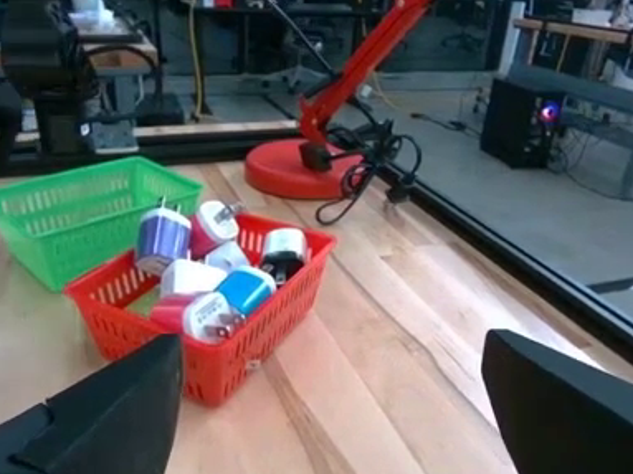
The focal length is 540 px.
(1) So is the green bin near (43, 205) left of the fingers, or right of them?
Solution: Left.
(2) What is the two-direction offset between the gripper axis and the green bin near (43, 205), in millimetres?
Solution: Left by 234 mm, down by 54 mm.
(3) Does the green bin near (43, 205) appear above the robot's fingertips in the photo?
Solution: Yes.
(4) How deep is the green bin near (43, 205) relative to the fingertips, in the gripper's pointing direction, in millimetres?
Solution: 364 mm.
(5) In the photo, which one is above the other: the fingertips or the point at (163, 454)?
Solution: The fingertips.
